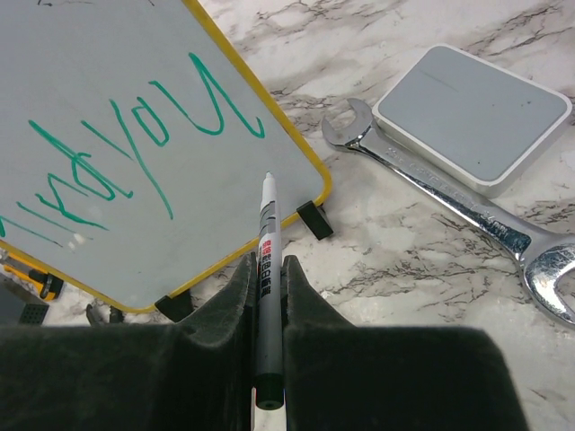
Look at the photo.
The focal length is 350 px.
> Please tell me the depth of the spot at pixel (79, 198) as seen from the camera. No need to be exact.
approximately 23 centimetres
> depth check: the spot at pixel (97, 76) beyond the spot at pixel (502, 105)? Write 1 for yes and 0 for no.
0
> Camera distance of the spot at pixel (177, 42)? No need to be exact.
approximately 18 centimetres
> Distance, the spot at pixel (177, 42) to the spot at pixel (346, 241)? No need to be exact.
approximately 17 centimetres
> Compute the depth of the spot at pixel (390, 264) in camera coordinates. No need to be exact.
approximately 24 centimetres
